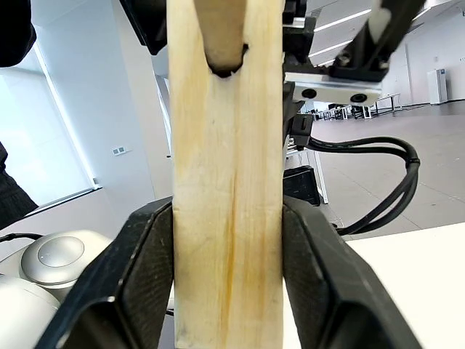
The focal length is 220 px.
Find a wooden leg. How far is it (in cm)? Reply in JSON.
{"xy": [227, 120], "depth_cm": 7.7}
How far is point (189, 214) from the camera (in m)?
0.080
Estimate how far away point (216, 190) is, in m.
0.080
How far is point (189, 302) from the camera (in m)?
0.084
